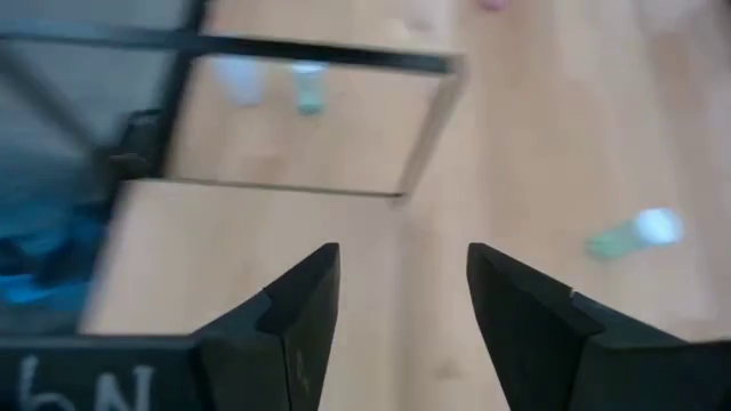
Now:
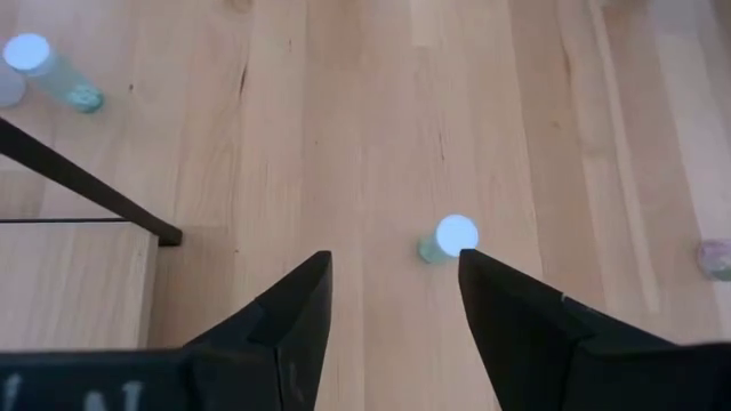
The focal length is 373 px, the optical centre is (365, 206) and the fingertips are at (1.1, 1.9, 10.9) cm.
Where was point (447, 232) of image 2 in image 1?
[651, 222]
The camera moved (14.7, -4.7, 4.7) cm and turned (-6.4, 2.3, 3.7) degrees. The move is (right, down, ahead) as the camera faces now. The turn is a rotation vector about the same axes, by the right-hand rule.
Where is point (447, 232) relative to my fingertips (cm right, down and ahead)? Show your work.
Match in image 1: (651, 222)
Lens distortion: small
Without the rotation = (651, 222) rotated by (6.4, -2.3, -3.7) degrees = (628, 163)
Shift in x = 628 − 447 = 181 px
Pixels from centre = 628 − 365 = 263 px
Depth = (focal length × move right − pixels from centre × move ahead) / shift = (373 × 14.7 − 263 × 4.7) / 181 = (5483.1 − 1236.1) / 181 = 4247 / 181 = 23.5 cm
Right of the camera = (x − centre x) × depth / focal length = (447 − 365) × 23.5 / 373 = 5.2 cm
Down from the camera = (y − centre y) × depth / focal length = (232 − 206) × 23.5 / 373 = 1.6 cm
From the fingertips = (right, down, depth) − fingertips = (5.2, 1.6, 23.5) − (1.1, 1.9, 10.9) = (4.1, -0.3, 12.6) cm
Would the fingertips close on that exact spot? no
